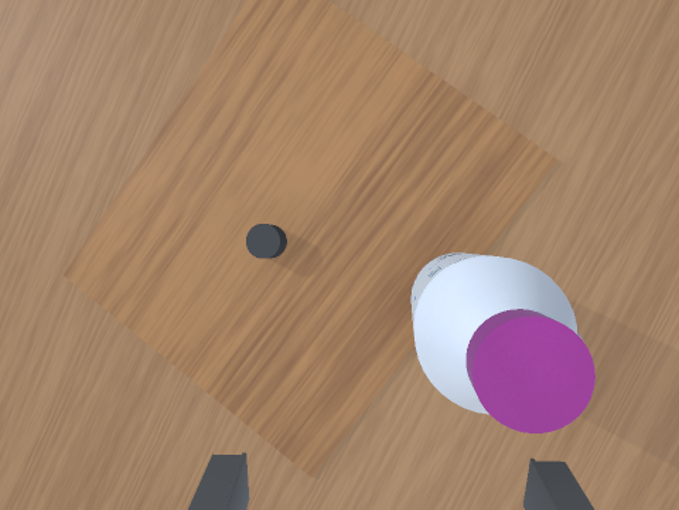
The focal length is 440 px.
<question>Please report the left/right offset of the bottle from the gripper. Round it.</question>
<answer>From here, 3 centimetres to the right.</answer>
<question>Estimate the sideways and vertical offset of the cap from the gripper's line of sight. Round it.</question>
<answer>Move 6 centimetres to the left and 3 centimetres up to align with the cap.</answer>
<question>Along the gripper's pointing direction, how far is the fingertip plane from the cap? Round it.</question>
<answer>Around 16 centimetres to go.</answer>
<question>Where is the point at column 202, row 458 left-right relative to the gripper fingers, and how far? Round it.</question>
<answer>Should be 11 centimetres to the left.</answer>
